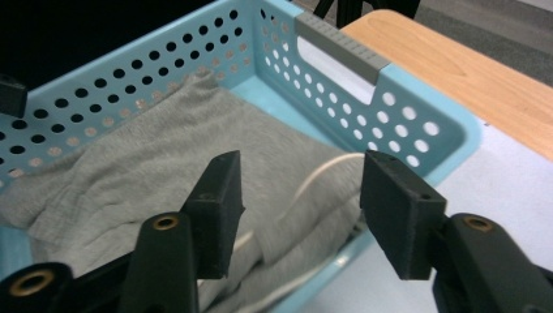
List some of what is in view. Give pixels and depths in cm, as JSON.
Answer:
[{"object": "white drawstring", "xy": [334, 162], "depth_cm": 14.0}]

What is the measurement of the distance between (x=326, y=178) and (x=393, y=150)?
3.07 inches

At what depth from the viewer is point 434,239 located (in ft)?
0.226

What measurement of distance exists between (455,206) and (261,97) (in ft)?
0.603

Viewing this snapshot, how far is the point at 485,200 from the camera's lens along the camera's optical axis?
0.197 m

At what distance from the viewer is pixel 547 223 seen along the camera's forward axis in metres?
0.184

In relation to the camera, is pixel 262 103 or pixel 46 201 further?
pixel 262 103

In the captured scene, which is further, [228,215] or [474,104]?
[474,104]

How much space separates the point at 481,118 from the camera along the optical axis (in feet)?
0.847

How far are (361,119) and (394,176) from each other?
12.6 centimetres

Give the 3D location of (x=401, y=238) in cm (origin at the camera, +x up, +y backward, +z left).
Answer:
(-2.2, -7.5, -3.3)

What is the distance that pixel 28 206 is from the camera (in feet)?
0.645

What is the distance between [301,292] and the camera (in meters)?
0.105

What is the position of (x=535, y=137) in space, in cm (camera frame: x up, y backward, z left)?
(1.6, -24.2, -22.3)

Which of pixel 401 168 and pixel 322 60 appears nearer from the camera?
pixel 401 168

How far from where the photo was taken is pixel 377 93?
17.4 centimetres

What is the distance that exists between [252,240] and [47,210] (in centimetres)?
16.6

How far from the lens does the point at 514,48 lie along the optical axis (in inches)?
45.56
